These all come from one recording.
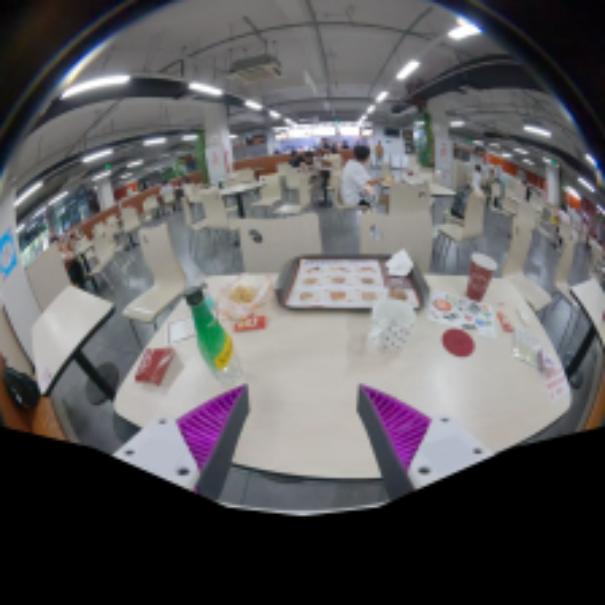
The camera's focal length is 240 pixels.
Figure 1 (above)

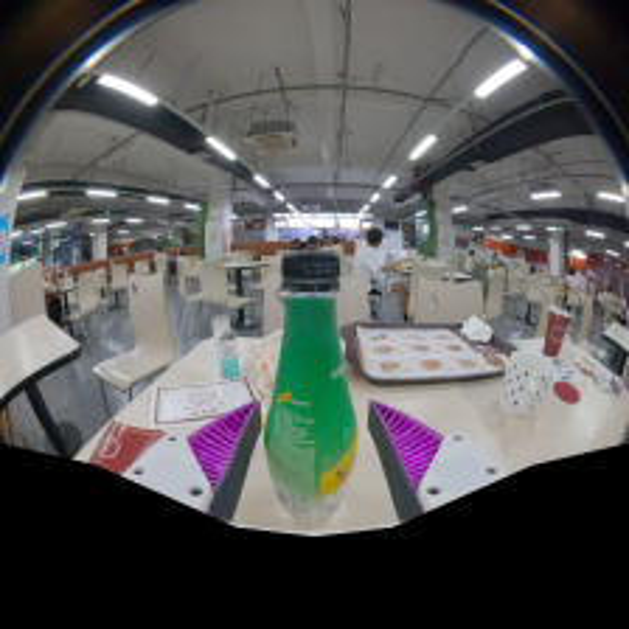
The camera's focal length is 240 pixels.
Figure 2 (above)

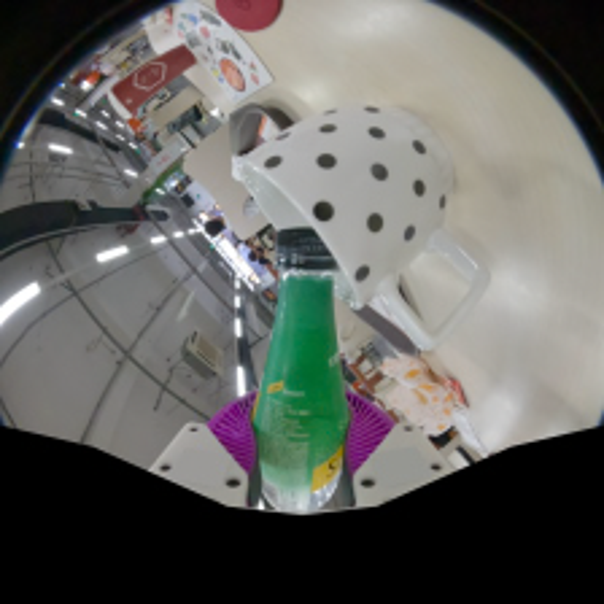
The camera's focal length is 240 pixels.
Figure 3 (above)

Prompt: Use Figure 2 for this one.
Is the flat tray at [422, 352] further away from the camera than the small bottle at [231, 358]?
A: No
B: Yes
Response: B

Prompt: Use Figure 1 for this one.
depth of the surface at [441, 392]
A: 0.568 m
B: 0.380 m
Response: B

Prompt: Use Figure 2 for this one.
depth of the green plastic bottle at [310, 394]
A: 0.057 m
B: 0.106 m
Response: B

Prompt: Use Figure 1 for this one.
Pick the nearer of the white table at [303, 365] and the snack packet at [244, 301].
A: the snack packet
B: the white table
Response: B

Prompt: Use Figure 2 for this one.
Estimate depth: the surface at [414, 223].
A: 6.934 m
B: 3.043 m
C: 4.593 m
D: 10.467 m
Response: A

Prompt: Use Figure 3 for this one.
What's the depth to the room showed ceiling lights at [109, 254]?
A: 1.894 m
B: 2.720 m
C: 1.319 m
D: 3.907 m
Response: B

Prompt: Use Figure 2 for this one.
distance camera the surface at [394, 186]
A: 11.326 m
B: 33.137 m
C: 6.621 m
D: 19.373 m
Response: C

